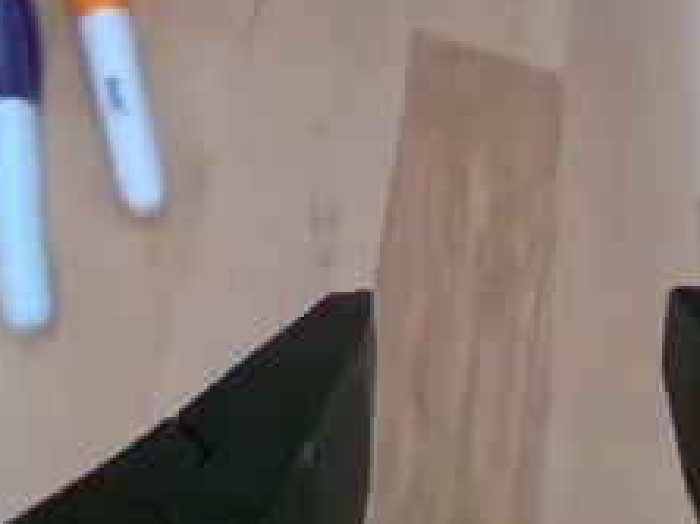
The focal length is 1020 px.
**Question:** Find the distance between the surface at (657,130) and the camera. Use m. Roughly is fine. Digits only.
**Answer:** 0.29

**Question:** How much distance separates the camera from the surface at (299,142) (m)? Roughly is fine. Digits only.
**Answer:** 0.26

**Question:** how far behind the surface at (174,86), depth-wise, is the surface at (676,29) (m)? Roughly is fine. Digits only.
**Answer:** 0.06

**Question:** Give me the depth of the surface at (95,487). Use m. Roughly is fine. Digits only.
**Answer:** 0.07

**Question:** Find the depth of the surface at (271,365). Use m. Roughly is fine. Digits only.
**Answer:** 0.09

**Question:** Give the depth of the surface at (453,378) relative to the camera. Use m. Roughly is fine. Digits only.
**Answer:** 0.24

